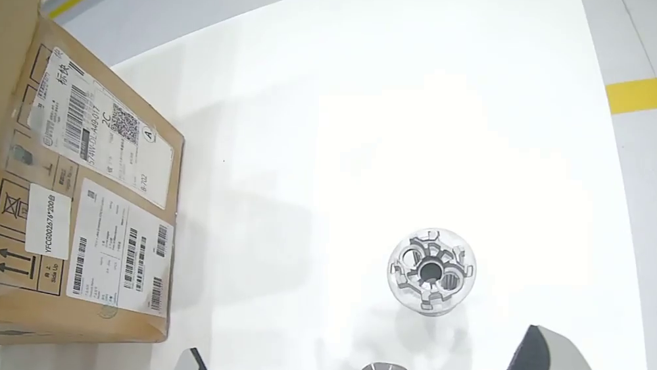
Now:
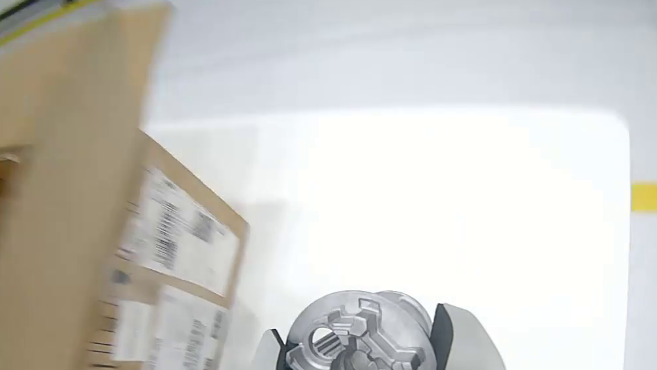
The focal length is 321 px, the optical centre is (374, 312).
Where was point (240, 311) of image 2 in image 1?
[186, 226]
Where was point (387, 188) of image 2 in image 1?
[326, 60]
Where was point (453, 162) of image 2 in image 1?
[393, 17]
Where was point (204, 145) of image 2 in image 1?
[132, 77]
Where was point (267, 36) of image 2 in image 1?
[206, 24]
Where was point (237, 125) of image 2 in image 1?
[163, 48]
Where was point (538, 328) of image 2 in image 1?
[519, 154]
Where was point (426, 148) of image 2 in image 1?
[362, 12]
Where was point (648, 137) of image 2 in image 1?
[607, 44]
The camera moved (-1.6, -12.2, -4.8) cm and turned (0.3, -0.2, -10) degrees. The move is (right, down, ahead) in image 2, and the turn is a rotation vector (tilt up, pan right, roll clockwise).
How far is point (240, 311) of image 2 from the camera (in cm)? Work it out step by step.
Same point in image 1: (186, 226)
Lens distortion: small
With the camera's turn undone = (186, 226) rotated by (-0.3, 0.2, 10) degrees = (205, 197)
Parallax in y = 197 - 311 = -114 px
Pixels from centre = 197 - 312 = -115 px
Depth = (focal length * move down - pixels from centre * move ahead) / parallax = (321 * (-12.2) - (-115) * (-4.8)) / (-114) = (-3916.2 - 552) / (-114) = -4468.2 / (-114) = 39.2 cm
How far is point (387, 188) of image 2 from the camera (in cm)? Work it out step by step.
Same point in image 1: (326, 60)
Lens distortion: too large to triangulate
Depth: about 36.7 cm
